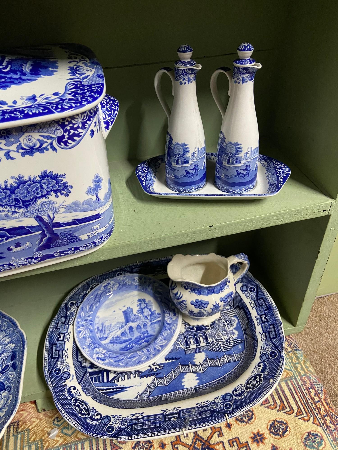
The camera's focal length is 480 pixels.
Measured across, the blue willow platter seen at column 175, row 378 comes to 41.0 centimeters.
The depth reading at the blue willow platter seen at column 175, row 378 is 84.9 centimeters.
